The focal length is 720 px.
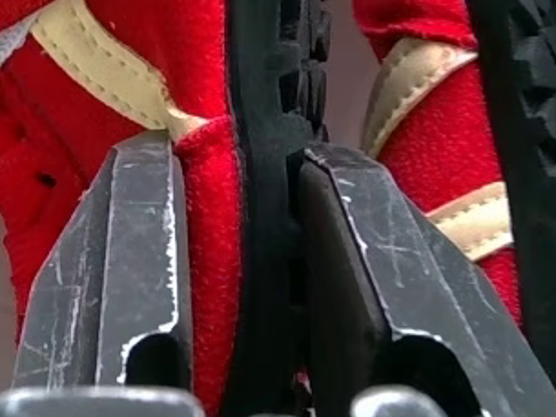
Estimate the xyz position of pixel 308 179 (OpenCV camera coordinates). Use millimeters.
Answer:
(3, -4, 85)

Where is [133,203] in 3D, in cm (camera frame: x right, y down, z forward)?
(-1.5, -0.1, 7.2)

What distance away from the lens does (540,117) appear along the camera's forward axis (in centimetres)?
12.6

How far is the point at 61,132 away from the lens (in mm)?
103

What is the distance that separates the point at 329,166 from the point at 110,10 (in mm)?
37

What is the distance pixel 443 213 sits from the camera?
0.111 metres

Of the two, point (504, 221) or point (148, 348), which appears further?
point (504, 221)

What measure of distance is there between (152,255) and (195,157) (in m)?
0.024

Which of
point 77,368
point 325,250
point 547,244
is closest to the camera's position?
point 77,368

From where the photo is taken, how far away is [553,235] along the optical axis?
109 millimetres

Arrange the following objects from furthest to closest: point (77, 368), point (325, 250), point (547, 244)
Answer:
point (547, 244), point (325, 250), point (77, 368)

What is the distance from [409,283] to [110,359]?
0.028 m

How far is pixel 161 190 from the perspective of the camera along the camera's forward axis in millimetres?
75

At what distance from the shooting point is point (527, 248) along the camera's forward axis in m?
0.110

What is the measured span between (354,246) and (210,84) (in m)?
0.030

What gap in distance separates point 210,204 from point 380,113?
49mm

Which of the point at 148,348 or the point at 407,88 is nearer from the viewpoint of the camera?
the point at 148,348

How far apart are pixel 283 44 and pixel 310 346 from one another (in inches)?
1.45

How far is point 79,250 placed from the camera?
0.066 meters

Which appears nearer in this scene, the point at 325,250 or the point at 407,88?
the point at 325,250

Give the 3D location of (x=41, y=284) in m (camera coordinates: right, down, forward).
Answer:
(-0.021, 0.007, 0.063)

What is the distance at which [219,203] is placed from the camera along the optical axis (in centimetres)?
8.5

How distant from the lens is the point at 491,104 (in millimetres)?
115
